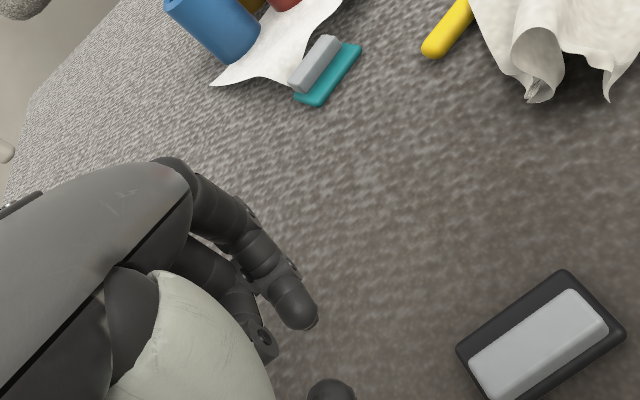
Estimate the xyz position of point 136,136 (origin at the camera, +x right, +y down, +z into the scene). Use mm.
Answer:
(-162, -56, 446)

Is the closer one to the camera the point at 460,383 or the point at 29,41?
the point at 460,383

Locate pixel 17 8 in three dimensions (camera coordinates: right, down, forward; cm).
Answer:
(-67.6, -42.8, 113.1)

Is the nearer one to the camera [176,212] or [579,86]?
[176,212]

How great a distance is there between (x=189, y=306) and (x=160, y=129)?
1.216 ft

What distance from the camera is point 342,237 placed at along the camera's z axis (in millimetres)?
231

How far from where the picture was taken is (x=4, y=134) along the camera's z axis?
195.8cm

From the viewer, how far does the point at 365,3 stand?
0.325 metres

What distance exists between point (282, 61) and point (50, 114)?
19.35 inches

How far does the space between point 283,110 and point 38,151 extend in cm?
43.4

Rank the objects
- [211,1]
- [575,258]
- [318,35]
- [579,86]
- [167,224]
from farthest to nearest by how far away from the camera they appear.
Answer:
[211,1] > [318,35] > [579,86] > [575,258] > [167,224]

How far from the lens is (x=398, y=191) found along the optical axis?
22.5 centimetres

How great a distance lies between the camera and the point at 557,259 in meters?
0.167

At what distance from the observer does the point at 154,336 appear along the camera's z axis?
7.2cm

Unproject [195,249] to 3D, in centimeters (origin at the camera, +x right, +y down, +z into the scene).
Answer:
(-3.3, 1.3, 13.6)

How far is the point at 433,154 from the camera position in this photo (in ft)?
0.733

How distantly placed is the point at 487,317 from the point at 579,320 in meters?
0.036

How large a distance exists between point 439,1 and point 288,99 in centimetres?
10.6

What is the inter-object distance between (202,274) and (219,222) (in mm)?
15

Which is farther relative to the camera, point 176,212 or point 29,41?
point 29,41

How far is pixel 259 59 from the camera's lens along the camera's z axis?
365 millimetres

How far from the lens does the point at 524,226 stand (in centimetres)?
18.0

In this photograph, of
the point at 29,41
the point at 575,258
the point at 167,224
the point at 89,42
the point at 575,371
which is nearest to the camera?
the point at 167,224
